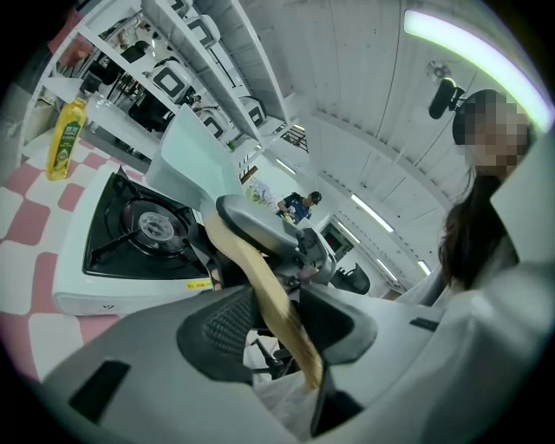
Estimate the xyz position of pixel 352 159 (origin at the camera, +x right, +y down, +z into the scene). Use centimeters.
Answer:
(160.8, -134.5, 242.9)

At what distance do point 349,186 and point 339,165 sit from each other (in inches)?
28.10

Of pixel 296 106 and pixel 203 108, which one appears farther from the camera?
pixel 296 106

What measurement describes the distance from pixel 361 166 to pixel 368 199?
102.2cm

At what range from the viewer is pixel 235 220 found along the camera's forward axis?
9.3cm

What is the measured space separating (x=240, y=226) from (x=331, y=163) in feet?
12.381

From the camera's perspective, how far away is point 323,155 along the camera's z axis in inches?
125.93

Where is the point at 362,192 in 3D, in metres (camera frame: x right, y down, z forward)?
(2.188, -0.761, 2.968)

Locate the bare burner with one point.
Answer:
(143,226)

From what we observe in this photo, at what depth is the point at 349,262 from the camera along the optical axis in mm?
4875

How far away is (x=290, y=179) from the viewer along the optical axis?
5136mm

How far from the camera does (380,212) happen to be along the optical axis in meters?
2.902

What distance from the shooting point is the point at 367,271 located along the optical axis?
4545 mm

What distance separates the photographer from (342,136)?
213.1 cm

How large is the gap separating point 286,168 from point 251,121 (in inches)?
168.55

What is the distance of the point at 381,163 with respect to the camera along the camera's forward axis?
1.852 m

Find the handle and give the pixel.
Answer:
[265,291]

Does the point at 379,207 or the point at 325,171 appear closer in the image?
the point at 379,207

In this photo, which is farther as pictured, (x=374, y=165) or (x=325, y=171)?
(x=325, y=171)
